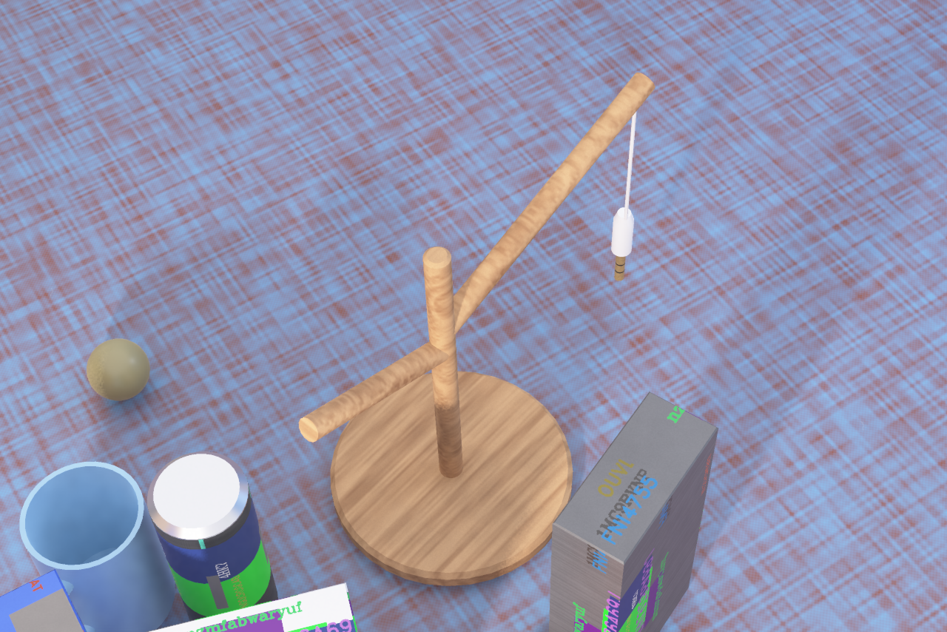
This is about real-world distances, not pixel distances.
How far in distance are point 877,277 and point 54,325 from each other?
1.826 feet

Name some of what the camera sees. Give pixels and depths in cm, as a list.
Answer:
- ball (118,369): 98.2 cm
- box (633,525): 74.9 cm

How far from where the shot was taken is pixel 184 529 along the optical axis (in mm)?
801

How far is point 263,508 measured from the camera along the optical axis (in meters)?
0.961

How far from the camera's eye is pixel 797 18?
1.212 metres

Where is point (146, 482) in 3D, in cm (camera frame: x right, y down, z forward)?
(-20.4, 10.4, 97.4)

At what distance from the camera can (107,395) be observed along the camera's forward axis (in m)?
0.991

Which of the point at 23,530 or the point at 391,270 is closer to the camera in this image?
the point at 23,530

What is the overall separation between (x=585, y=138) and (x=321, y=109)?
0.353 m

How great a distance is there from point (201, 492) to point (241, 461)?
0.552ft

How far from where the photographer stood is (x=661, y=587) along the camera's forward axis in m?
0.846

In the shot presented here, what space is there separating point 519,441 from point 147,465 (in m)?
0.235

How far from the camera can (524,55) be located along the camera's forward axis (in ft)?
3.916

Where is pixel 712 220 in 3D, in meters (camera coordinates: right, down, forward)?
(0.167, -0.066, 1.091)

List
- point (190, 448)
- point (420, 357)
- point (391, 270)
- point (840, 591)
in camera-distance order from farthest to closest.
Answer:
point (391, 270) → point (190, 448) → point (840, 591) → point (420, 357)

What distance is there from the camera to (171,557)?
83.0 centimetres

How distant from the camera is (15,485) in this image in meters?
0.975

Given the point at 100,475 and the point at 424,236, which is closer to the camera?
the point at 100,475
